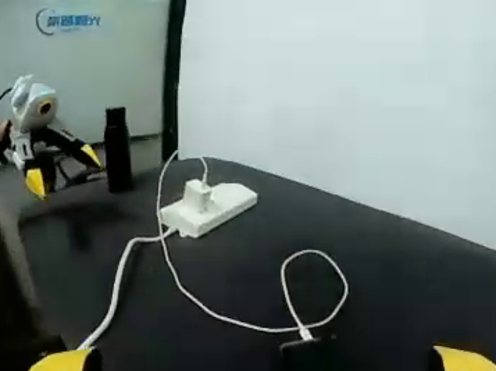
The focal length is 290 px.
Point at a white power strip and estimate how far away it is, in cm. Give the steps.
Position in the image: (206, 209)
Endpoints: (192, 179), (219, 225)
Size in the image = sqrt((219 - 192)^2 + (225 - 179)^2) = 53 px
Real size ≈ 9.7 cm
Depth = focal length * real size / size in the image = 290 * 9.7 / 53 = 53.1 cm
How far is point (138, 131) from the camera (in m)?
1.056
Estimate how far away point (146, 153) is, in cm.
112.4
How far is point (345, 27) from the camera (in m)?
0.618
